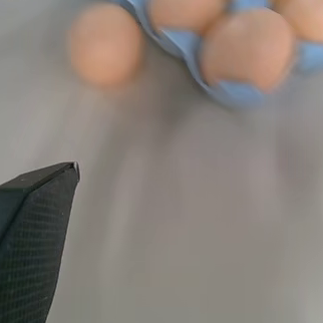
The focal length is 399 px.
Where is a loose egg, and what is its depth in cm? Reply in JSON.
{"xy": [106, 43], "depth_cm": 20.0}
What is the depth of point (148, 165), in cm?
19.2
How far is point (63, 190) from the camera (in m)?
0.093
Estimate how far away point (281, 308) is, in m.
0.134
